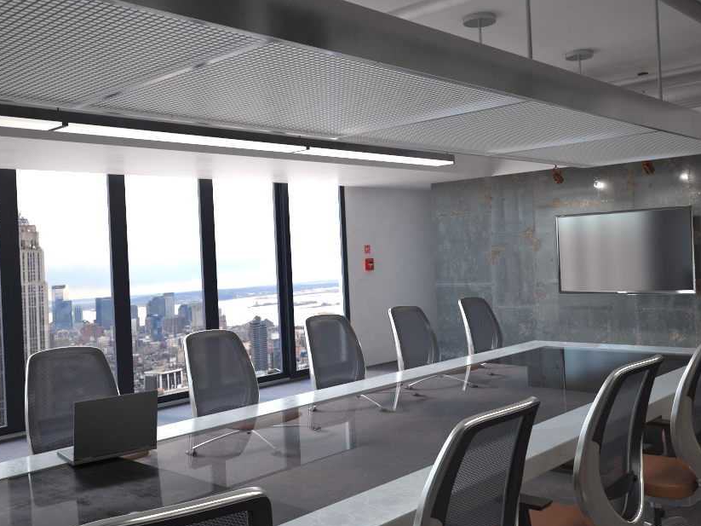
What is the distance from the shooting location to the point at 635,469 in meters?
3.00

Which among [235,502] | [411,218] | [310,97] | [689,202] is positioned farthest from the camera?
[411,218]

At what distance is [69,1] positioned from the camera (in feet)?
6.72

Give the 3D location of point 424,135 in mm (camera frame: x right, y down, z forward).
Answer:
(463, -792, 4692)

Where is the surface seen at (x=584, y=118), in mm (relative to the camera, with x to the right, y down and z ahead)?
(1350, -829, 4308)

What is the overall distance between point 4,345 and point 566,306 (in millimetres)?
6243

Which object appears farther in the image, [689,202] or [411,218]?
[411,218]

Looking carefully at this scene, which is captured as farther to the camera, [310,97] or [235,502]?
[310,97]

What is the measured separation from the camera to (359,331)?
10.7 metres

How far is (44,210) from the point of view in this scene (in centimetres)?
756

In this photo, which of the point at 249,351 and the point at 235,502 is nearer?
the point at 235,502

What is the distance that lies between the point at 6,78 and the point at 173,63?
2.15ft

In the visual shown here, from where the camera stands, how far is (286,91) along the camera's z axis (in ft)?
10.7

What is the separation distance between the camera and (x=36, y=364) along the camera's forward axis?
3.99m

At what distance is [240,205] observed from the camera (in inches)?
367

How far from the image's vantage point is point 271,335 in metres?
9.63

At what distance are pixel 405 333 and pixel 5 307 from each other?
394 cm

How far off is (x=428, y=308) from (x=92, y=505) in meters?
9.37

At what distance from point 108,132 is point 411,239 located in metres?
7.18

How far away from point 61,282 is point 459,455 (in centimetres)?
652

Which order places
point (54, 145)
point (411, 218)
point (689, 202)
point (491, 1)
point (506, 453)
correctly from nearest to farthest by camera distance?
point (506, 453), point (491, 1), point (54, 145), point (689, 202), point (411, 218)

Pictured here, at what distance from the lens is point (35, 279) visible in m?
7.48

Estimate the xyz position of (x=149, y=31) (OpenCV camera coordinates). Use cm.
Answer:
(-62, -72, 234)
